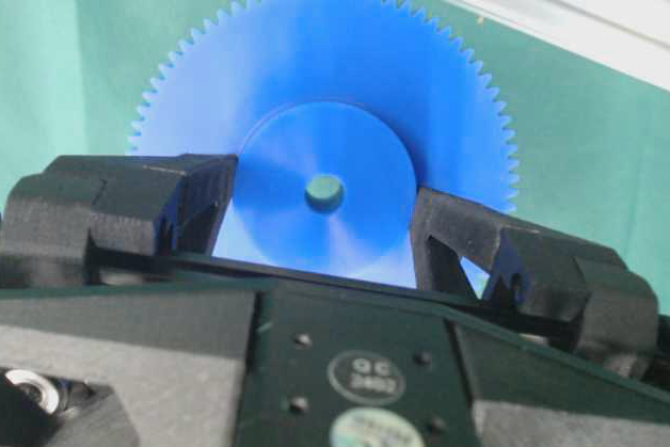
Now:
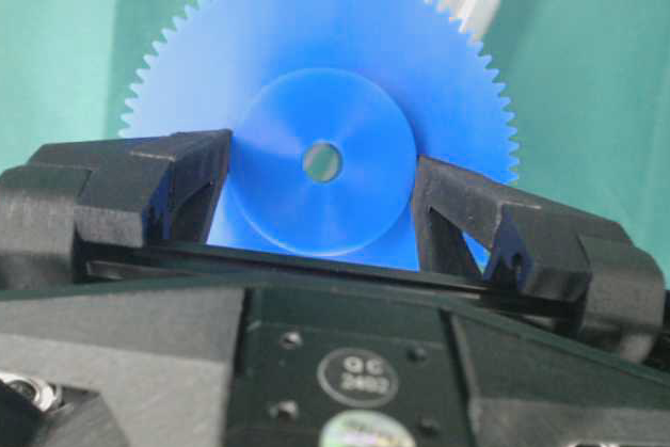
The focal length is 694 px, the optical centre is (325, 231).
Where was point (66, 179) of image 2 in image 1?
moved
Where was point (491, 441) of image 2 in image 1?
moved
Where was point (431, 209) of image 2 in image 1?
moved
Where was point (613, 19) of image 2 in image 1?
out of view
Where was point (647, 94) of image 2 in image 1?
out of view
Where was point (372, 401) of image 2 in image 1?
moved
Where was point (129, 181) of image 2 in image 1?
moved
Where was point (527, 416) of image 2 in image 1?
moved
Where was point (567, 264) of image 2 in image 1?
moved
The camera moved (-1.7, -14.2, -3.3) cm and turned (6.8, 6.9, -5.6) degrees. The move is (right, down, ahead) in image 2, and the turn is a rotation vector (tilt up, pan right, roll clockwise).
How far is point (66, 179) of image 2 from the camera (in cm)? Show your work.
Match in image 1: it moved, so can't triangulate
Depth ≈ 12.1 cm
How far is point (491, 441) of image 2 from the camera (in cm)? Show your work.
Match in image 1: it moved, so can't triangulate
Depth ≈ 8.4 cm
